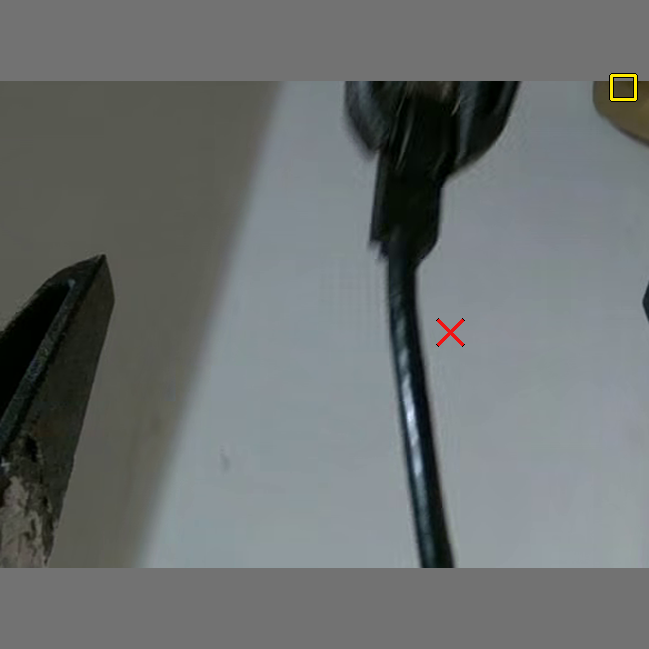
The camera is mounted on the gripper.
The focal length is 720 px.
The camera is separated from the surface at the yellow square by fifty-eight centimetres.
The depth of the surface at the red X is fifty-three centimetres.
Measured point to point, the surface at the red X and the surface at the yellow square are twenty-six centimetres apart.
